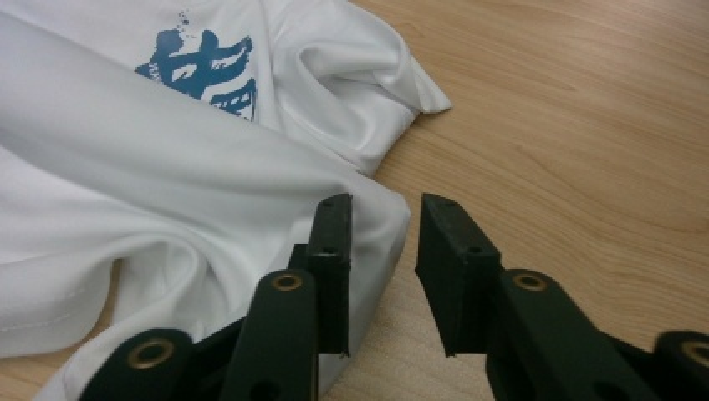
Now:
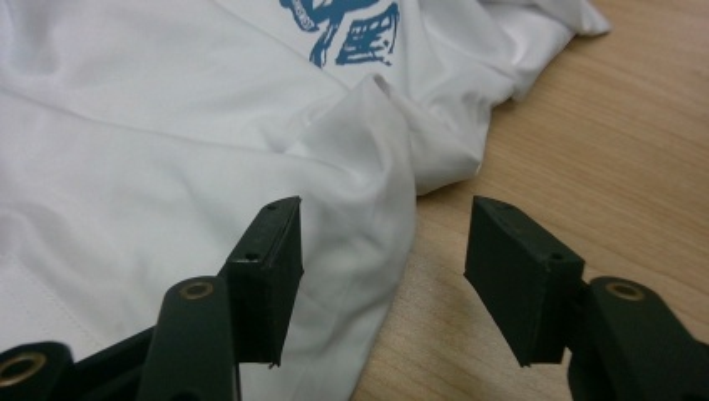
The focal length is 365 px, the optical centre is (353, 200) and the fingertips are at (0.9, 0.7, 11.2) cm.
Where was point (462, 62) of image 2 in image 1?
[312, 146]
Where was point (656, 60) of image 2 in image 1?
[487, 136]
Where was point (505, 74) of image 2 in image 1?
[350, 161]
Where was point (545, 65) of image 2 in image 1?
[389, 148]
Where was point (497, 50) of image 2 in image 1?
[346, 133]
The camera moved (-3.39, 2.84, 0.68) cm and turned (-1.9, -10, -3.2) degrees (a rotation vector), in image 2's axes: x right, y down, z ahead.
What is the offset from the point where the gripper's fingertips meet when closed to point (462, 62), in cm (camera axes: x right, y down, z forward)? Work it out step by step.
In image 1: (312, 146)
Lens distortion: small
Without the rotation = (312, 146) rotated by (1.9, 10, 3.2) degrees = (379, 133)
Parallax in x = 379 − 462 = -83 px
Pixels from centre = 379 − 353 = 26 px
Depth = (focal length × move right − pixels from centre × move ahead) / parallax = (365 × (-3.39) − 26 × 0.68) / (-83) = (-1237.35 − 17.68) / (-83) = -1255.03 / (-83) = 15.1 cm
Right of the camera = (x − centre x) × depth / focal length = (462 − 353) × 15.1 / 365 = 4.5 cm
Down from the camera = (y − centre y) × depth / focal length = (62 − 200) × 15.1 / 365 = -5.7 cm
From the fingertips = (right, down, depth) − fingertips = (4.5, -5.7, 15.1) − (0.9, 0.7, 11.2) = (3.6, -6.4, 3.9) cm
Between the fingers? no
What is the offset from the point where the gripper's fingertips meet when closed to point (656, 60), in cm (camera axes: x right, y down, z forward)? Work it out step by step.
In image 1: (487, 136)
Lens distortion: small
Without the rotation = (487, 136) rotated by (1.9, 10, 3.2) degrees = (570, 127)
Parallax in x = 570 − 656 = -86 px
Pixels from centre = 570 − 353 = 217 px
Depth = (focal length × move right − pixels from centre × move ahead) / parallax = (365 × (-3.39) − 217 × 0.68) / (-86) = (-1237.35 − 147.56) / (-86) = -1384.91 / (-86) = 16.1 cm
Right of the camera ≈ 13.5 cm
Down from the camera ≈ -6.3 cm
From the fingertips = (right, down, depth) − fingertips = (13.5, -6.3, 16.1) − (0.9, 0.7, 11.2) = (12.6, -7.0, 4.9) cm
Between the fingers? no
